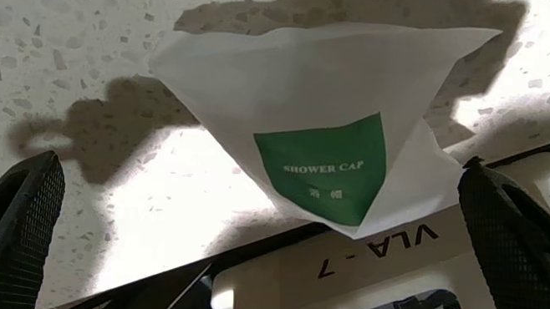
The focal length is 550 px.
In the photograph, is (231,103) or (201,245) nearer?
(231,103)

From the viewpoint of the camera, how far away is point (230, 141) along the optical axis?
12.9cm

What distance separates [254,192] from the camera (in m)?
0.177

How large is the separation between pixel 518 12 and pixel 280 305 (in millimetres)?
178

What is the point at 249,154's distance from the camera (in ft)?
0.424

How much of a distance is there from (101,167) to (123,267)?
0.170 feet

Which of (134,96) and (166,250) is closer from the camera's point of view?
(134,96)

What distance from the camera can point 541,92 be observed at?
164 mm

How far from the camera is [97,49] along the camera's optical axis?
0.136 meters

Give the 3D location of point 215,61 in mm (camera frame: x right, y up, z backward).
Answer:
(-13, 20, -118)

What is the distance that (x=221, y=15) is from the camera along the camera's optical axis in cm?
13.4

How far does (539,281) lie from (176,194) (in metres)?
0.107

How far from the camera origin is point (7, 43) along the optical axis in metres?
0.131

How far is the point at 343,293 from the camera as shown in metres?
0.259

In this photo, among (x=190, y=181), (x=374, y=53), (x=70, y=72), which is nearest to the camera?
(x=374, y=53)

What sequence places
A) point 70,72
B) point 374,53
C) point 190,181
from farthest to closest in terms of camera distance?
1. point 190,181
2. point 70,72
3. point 374,53

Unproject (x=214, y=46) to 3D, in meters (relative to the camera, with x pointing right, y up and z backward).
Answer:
(-0.013, 0.023, -0.118)

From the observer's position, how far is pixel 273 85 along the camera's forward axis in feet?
0.388

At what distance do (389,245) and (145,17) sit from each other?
0.594 ft

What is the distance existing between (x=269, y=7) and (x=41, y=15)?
0.180 feet

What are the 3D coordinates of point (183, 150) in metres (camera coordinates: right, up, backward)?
(-0.028, 0.001, -0.162)

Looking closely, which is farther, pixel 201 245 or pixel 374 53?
pixel 201 245

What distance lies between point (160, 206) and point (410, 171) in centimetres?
8.1
